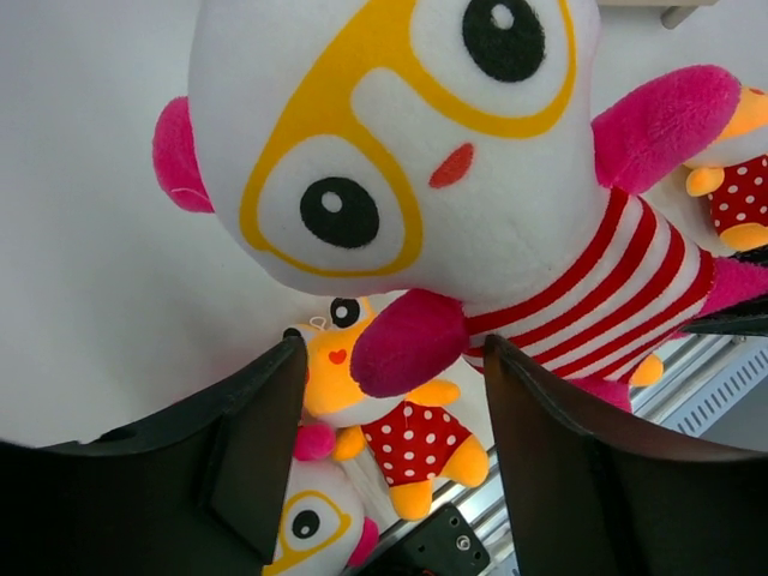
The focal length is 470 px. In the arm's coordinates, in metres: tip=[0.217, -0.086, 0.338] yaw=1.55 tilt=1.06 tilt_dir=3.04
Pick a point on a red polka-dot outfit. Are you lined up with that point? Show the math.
Red polka-dot outfit: at (412, 443)
Spot straight below the gripper: (393, 348)
Offset right in the image ≈ 0.053 m
Offset up in the image ≈ -0.065 m
Image right, in the arm's axes = (cos(yaw), sin(yaw)) = (cos(1.55), sin(1.55)) = (0.021, 1.000)
Image up, in the arm's axes = (-sin(yaw), cos(yaw)) = (-1.000, 0.021)
Move = offset right × image right + offset up × image up = 0.053 × (0.021, 1.000) + (-0.065) × (-1.000, 0.021) = (0.066, 0.052) m
Target = tip + move = (0.217, -0.086) + (0.066, 0.052) = (0.283, -0.034) m
Length of the move = √(0.066² + 0.052²) = 0.084 m
Lined up (within 0.02 m)? 0.084 ≥ 0.02, so no
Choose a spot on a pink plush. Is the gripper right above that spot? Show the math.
Pink plush: at (676, 114)
Spot straight below the gripper: (393, 348)
Offset right in the image ≈ 0.064 m
Offset up in the image ≈ 0.055 m
Image right, in the arm's axes = (cos(yaw), sin(yaw)) = (cos(1.55), sin(1.55)) = (0.021, 1.000)
Image up, in the arm's axes = (-sin(yaw), cos(yaw)) = (-1.000, 0.021)
Move = offset right × image right + offset up × image up = 0.064 × (0.021, 1.000) + 0.055 × (-1.000, 0.021) = (-0.054, 0.065) m
Target = tip + move = (0.217, -0.086) + (-0.054, 0.065) = (0.163, -0.021) m
Length of the move = √((-0.054)² + 0.065²) = 0.085 m
Lined up (within 0.02 m)? 0.085 ≥ 0.02, so no
